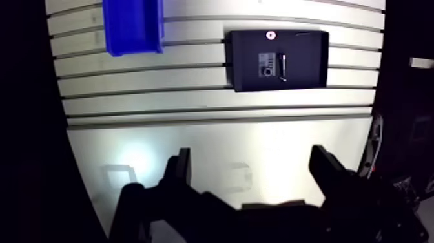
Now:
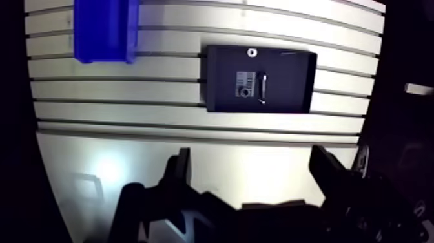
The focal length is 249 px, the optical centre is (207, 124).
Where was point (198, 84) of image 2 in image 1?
[224, 68]
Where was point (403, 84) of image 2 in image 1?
[408, 58]
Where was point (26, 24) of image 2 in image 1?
[49, 26]
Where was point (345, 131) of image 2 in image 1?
[359, 103]
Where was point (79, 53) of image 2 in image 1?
[111, 47]
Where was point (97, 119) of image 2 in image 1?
[128, 110]
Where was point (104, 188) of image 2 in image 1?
[137, 177]
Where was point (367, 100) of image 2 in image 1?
[377, 72]
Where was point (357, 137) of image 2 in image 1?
[370, 108]
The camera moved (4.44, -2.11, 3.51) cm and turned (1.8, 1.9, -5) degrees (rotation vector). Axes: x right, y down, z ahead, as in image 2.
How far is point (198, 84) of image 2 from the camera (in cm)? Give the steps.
Same point in image 1: (224, 68)
Lens distortion: small
Corrected for the turn = (224, 68) rotated by (-1.8, -1.9, 5) degrees = (220, 78)
Parallax in x = 220 - 198 = 22 px
Pixels from centre = 220 - 207 = 13 px
Depth = (focal length · move right - pixels from centre · move ahead) / parallax = (249 · 4.44 - 13 · 3.51) / 22 = (1105.56 - 45.63) / 22 = 1059.93 / 22 = 48.2 cm
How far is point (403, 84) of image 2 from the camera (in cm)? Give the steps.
Same point in image 1: (408, 58)
Lens distortion: too large to triangulate
Depth by eye ≈ 145.2 cm
